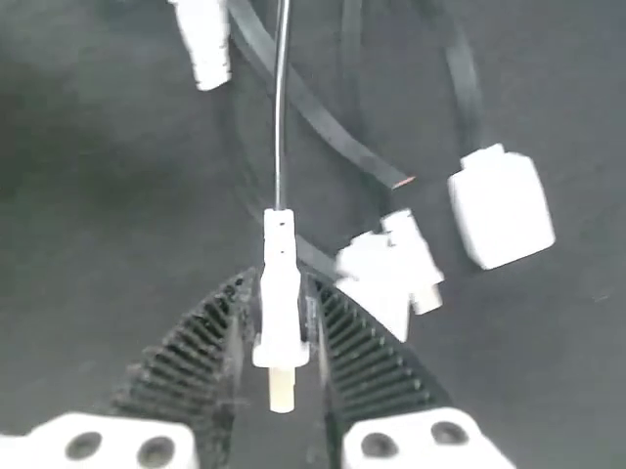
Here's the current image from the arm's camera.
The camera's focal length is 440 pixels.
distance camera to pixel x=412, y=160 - 21.8 centimetres
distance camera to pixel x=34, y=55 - 18.3 centimetres
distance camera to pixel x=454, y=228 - 23.3 centimetres
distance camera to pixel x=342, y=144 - 21.2 centimetres
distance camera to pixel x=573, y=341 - 26.7 centimetres
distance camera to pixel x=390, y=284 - 21.1 centimetres
